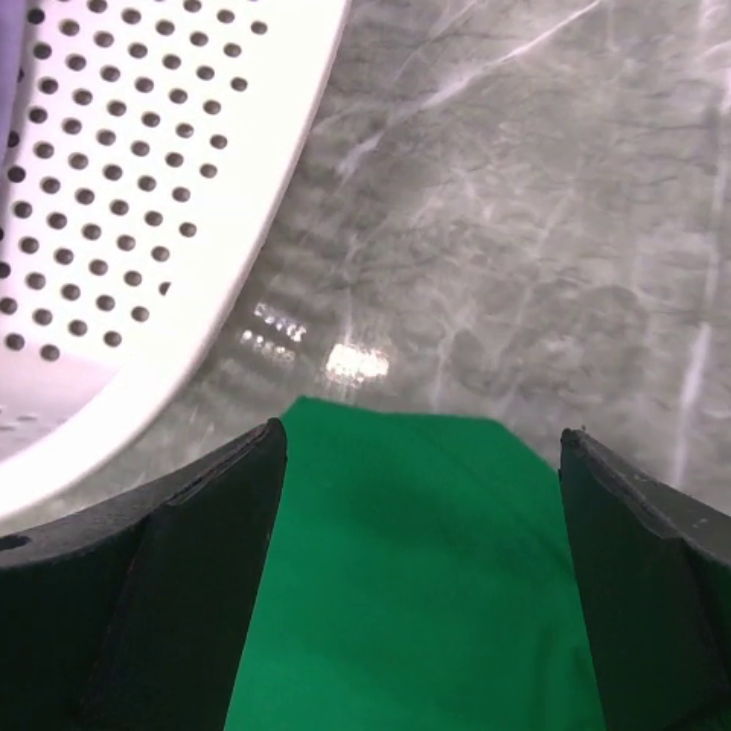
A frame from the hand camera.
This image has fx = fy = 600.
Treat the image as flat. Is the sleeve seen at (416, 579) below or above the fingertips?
below
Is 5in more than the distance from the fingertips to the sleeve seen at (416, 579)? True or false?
true
